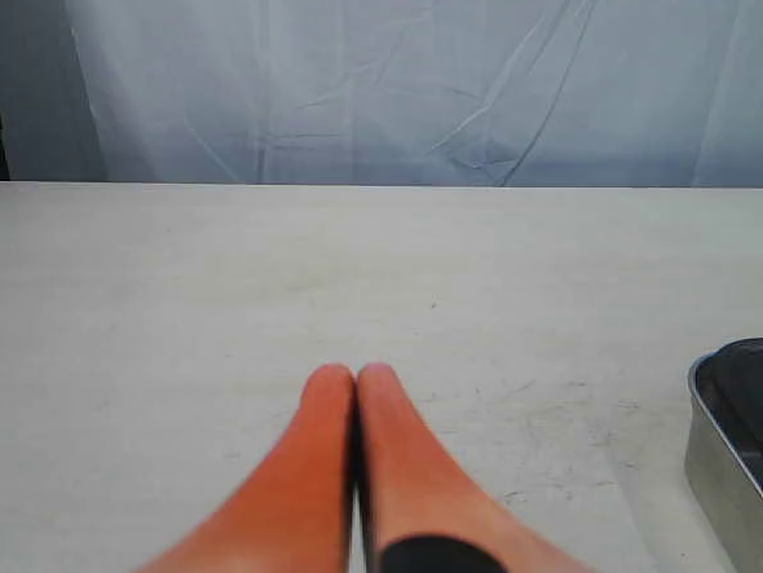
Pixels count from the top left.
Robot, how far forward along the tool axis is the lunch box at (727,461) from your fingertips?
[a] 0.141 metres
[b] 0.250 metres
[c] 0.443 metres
a
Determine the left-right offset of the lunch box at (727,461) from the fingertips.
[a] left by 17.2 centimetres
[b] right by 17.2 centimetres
b
